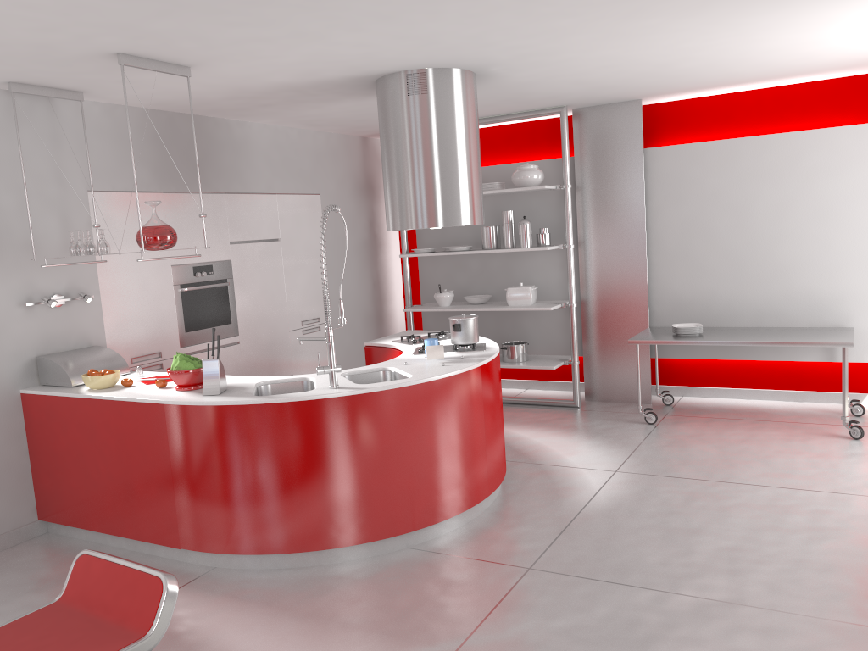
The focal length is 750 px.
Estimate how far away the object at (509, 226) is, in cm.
662.3
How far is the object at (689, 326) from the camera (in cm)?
596.2
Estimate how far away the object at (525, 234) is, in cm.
649.9
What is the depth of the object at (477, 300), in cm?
707.1
